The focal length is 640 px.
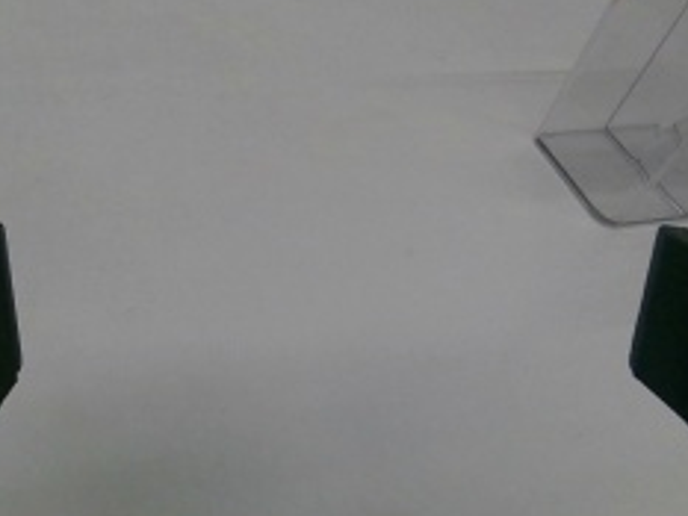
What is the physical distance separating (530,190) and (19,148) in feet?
0.672

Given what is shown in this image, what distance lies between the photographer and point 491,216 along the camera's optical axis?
0.854 ft

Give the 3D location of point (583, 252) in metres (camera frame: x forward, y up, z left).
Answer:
(0.259, 0.002, -0.092)

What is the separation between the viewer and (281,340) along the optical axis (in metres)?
0.200

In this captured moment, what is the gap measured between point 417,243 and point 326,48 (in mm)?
129

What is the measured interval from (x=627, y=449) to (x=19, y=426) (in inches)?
6.93

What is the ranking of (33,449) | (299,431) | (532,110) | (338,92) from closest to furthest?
1. (33,449)
2. (299,431)
3. (338,92)
4. (532,110)

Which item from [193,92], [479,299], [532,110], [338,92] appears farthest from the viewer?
[532,110]

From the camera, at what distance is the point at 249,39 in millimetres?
308

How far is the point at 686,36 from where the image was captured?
8.83 inches

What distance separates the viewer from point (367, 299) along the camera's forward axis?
218 mm

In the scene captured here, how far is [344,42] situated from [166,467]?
0.765 feet

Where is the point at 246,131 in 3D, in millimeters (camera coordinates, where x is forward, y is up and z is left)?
(262, 53, 41)

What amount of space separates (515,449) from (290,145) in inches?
5.59

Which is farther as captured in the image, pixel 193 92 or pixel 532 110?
pixel 532 110

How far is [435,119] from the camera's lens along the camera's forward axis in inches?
11.66

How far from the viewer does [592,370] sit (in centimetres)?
22.1

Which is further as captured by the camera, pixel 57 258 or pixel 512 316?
pixel 512 316

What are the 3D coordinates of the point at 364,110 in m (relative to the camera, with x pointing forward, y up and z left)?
(0.289, 0.066, -0.009)

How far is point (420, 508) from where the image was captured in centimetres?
17.5

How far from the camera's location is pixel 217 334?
19.5 cm

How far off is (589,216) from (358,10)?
16.7 centimetres
